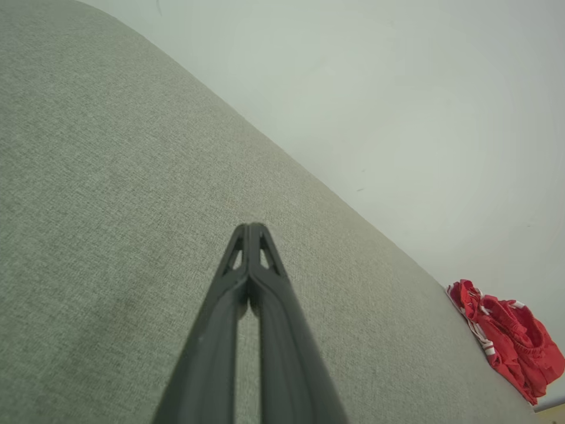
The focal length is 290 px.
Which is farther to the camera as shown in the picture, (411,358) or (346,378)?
(411,358)

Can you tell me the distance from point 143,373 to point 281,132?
1.762ft

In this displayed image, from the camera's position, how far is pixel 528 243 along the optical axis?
2.453ft

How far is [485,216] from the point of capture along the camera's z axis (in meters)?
0.71

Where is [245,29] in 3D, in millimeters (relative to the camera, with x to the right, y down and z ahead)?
(-66, -333, 503)

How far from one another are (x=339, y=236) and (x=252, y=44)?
0.39 metres

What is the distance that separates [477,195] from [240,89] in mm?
564

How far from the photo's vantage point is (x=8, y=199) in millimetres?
126

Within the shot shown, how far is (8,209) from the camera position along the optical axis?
12.4 centimetres

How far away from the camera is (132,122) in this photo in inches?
8.66

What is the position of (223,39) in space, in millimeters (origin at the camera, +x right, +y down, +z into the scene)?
(-109, -321, 510)

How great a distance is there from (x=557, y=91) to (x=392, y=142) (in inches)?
11.86

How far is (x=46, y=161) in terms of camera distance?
150mm

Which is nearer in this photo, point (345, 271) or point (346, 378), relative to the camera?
point (346, 378)

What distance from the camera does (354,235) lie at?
0.39 m

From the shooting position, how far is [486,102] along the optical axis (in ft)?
1.89

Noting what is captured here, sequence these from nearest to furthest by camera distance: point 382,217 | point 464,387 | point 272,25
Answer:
point 464,387 → point 272,25 → point 382,217

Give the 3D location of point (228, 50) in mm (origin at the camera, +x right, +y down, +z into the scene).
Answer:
(-102, -305, 520)

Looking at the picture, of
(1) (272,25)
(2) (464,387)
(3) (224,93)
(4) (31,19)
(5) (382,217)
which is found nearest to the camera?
(4) (31,19)

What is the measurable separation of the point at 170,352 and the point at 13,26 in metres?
0.29

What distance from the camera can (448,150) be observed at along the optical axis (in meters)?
0.63

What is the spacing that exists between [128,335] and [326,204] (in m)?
0.31

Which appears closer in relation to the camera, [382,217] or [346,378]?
[346,378]
